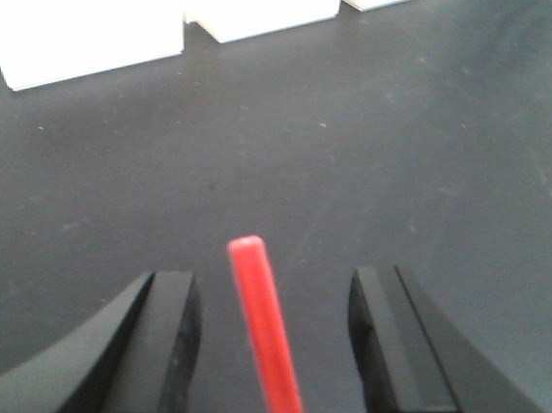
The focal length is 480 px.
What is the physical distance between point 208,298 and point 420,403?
16.2 centimetres

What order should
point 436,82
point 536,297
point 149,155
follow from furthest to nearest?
point 436,82
point 149,155
point 536,297

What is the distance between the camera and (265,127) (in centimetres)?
32.2

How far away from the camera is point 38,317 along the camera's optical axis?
8.45 inches

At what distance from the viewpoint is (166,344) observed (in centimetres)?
8.7

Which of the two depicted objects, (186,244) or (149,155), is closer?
(186,244)

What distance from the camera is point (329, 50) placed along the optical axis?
0.404m

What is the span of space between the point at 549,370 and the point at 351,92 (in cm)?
22.5

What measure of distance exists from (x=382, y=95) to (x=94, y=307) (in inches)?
9.89

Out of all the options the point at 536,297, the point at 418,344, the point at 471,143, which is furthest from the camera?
the point at 471,143

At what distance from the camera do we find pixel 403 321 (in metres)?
0.093

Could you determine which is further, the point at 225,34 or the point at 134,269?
the point at 225,34

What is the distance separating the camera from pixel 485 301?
234 mm

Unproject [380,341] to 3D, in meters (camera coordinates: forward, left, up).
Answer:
(0.088, -0.019, -0.024)

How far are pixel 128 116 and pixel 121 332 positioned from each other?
25.9cm

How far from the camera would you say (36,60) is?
1.020 feet

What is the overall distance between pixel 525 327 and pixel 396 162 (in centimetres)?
12.1

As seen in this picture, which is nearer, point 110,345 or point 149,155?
point 110,345

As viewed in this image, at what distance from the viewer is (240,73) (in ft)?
1.212

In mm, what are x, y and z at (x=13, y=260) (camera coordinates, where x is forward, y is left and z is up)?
(235, 128, -26)

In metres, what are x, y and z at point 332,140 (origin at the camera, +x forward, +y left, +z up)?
(0.316, -0.037, 0.044)

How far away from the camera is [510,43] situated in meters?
0.435
